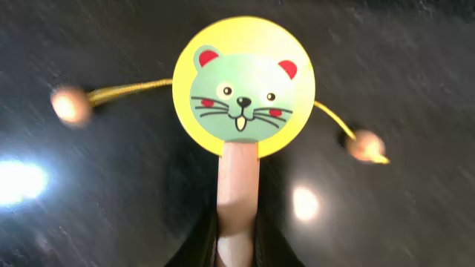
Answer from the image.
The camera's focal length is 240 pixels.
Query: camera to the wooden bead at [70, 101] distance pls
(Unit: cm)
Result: 8.8
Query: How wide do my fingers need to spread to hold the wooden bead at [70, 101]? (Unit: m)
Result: 0.012
